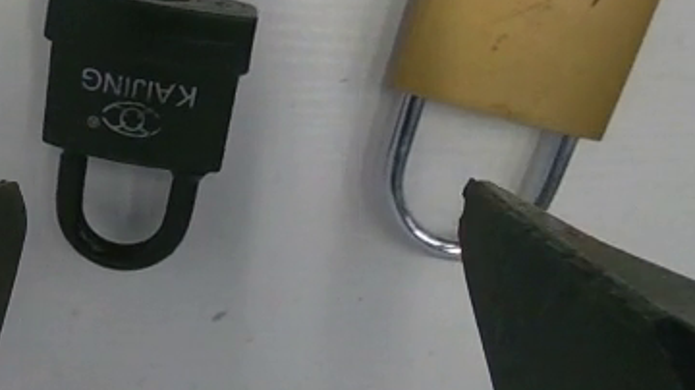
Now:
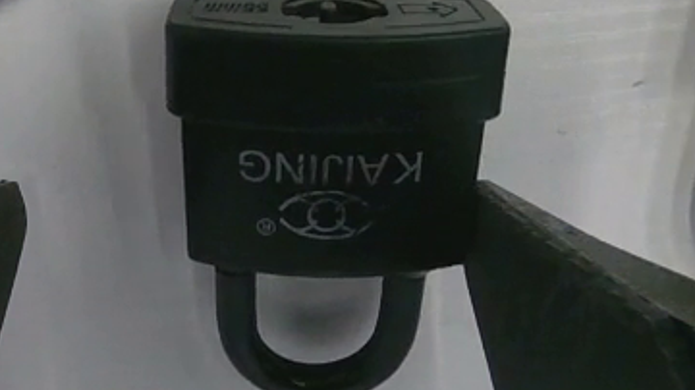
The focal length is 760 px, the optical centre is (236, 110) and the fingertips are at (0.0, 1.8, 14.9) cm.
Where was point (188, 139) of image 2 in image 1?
[53, 57]
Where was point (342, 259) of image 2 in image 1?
[139, 153]
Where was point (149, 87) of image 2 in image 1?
[35, 24]
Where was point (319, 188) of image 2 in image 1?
[129, 100]
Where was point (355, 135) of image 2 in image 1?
[157, 68]
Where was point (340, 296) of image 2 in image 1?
[143, 197]
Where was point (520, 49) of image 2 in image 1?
[271, 42]
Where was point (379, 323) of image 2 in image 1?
[166, 215]
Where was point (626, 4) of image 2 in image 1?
[340, 28]
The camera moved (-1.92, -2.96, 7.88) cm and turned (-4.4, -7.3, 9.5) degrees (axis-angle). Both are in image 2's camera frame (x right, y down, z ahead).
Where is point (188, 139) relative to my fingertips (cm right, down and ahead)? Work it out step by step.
Match in image 1: (53, 57)
Lens distortion: small
With the camera's turn undone = (53, 57) rotated by (4.4, 7.3, -9.5) degrees = (141, 23)
Shift in y = 23 − 139 = -116 px
Pixels from centre = 23 − 110 = -87 px
Depth = (focal length × move down − pixels from centre × move ahead) / shift = (760 × (-2.96) − (-87) × 7.88) / (-116) = (-2249.6 − (-685.56)) / (-116) = -1564.04 / (-116) = 13.5 cm
Right of the camera = (x − centre x) × depth / focal length = (188 − 236) × 13.5 / 760 = -0.9 cm
Down from the camera = (y − centre y) × depth / focal length = (139 − 110) × 13.5 / 760 = 0.5 cm
Offset = (right, down, depth) − fingertips = (-0.9, 0.5, 13.5) − (0.0, 1.8, 14.9) = (-0.9, -1.3, -1.4) cm
Is that point where the fingertips would close? no
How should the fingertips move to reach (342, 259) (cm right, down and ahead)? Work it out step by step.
Match in image 1: (139, 153)
Lens distortion: small
With the camera's turn undone = (139, 153) rotated by (4.4, 7.3, -9.5) degrees = (240, 102)
Shift in y = 102 − 259 = -157 px
Pixels from centre = 102 − 110 = -8 px
Depth = (focal length × move down − pixels from centre × move ahead) / shift = (760 × (-2.96) − (-8) × 7.88) / (-157) = (-2249.6 − (-63.04)) / (-157) = -2186.56 / (-157) = 13.9 cm
Right of the camera = (x − centre x) × depth / focal length = (342 − 236) × 13.9 / 760 = 1.9 cm
Down from the camera = (y − centre y) × depth / focal length = (259 − 110) × 13.9 / 760 = 2.7 cm
Offset = (right, down, depth) − fingertips = (1.9, 2.7, 13.9) − (0.0, 1.8, 14.9) = (1.9, 0.9, -1.0) cm
Is that point where the fingertips would close? yes
